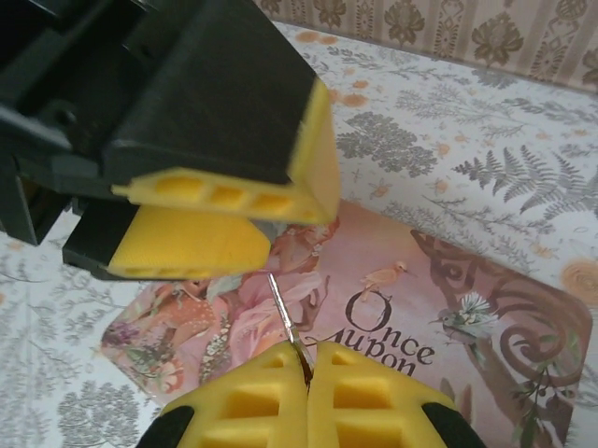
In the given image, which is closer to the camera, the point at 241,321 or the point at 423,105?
the point at 241,321

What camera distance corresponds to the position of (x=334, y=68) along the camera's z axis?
54.6 cm

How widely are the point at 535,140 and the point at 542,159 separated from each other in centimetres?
3.0

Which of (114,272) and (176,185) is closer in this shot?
(176,185)

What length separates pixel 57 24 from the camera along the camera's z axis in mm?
69

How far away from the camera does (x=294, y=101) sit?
0.298 feet

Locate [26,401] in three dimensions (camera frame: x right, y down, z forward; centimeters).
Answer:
(-22.3, 14.5, 29.3)

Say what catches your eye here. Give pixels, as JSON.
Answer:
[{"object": "key", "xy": [286, 313]}]

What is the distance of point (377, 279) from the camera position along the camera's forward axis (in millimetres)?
232

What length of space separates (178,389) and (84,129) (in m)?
0.177

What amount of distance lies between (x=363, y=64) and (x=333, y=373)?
1.792ft

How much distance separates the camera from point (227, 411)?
68 millimetres

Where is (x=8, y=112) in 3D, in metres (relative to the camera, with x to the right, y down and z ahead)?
(-0.049, -0.019, 0.060)

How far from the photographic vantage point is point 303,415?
0.199ft

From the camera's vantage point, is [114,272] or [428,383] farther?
[428,383]

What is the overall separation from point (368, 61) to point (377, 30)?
96 mm

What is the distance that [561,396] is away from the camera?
180 millimetres

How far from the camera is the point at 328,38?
1.976 ft
